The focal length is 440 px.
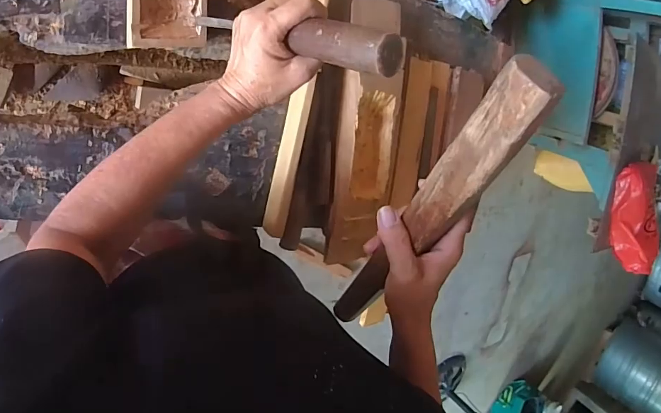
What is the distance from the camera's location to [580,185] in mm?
2426

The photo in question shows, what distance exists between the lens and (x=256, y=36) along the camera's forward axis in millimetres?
325

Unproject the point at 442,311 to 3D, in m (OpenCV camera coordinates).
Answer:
(0.601, 0.537, 2.185)

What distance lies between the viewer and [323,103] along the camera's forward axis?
607mm

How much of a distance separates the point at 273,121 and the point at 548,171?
2008mm

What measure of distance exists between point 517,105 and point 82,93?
107.2cm

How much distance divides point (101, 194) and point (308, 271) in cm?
120.2

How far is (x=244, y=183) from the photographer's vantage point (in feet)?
1.951

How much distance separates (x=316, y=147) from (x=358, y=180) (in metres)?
0.080

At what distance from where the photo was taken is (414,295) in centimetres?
36.7

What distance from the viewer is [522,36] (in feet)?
4.886

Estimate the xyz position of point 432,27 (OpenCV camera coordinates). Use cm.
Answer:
(17.9, -28.6, 66.4)

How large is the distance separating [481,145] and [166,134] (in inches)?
9.53

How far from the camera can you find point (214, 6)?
49.9 centimetres

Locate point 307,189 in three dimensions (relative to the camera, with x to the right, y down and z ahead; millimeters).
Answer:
(-33, -25, 637)

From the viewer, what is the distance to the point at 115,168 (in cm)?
31.8

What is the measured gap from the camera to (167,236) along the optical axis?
1.358 ft

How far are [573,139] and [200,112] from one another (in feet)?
4.965
